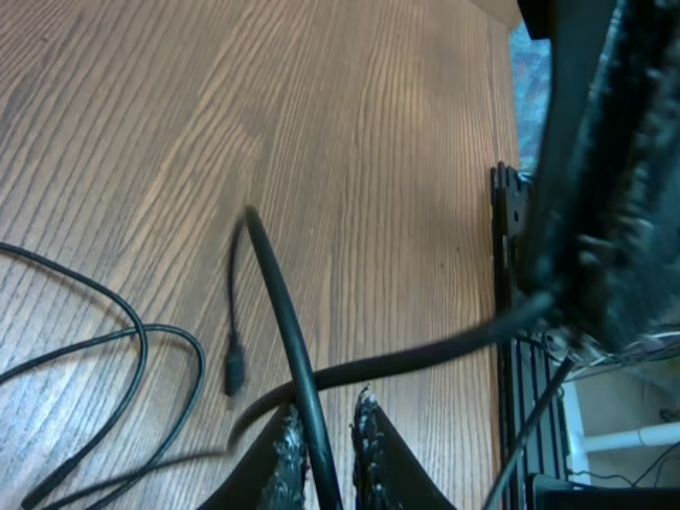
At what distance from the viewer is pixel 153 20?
1.469ft

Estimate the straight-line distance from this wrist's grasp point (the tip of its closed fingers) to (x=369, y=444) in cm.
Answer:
2.4

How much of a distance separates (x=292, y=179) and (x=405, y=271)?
0.144 m

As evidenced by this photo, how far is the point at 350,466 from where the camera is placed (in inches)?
13.75

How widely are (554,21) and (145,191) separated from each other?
0.348 meters

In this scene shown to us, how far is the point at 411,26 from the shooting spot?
26.85 inches

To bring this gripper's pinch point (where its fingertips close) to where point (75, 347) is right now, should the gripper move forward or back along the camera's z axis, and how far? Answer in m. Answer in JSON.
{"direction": "forward", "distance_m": 0.188}

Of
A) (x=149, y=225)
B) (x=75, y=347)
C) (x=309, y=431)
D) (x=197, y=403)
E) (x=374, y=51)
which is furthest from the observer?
(x=374, y=51)

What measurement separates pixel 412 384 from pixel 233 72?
353 mm

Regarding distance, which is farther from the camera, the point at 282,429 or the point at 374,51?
the point at 374,51

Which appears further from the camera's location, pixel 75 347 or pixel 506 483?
pixel 506 483

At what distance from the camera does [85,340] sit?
287mm

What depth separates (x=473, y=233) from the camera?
1.778ft

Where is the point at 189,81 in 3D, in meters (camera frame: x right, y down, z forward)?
(-0.144, -0.165, 0.436)

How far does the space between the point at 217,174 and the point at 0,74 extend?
177mm

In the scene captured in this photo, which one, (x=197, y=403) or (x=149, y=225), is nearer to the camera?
(x=197, y=403)

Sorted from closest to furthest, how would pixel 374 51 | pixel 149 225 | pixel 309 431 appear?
pixel 309 431 → pixel 149 225 → pixel 374 51

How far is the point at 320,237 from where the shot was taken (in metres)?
0.431

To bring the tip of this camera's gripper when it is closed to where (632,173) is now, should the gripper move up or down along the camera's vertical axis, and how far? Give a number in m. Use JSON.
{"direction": "up", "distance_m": 0.045}

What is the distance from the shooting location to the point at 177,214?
0.371 meters

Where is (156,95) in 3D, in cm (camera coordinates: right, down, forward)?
(-16.5, -14.3, 41.1)

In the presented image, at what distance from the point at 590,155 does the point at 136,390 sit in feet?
1.012

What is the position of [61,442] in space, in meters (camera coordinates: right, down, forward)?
(-0.166, 0.112, 0.271)

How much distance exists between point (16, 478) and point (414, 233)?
0.383 m

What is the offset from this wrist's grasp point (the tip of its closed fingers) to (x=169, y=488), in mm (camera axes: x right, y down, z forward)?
(-106, 113, 191)

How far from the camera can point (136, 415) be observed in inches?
11.63

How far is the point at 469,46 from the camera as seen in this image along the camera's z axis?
2.436ft
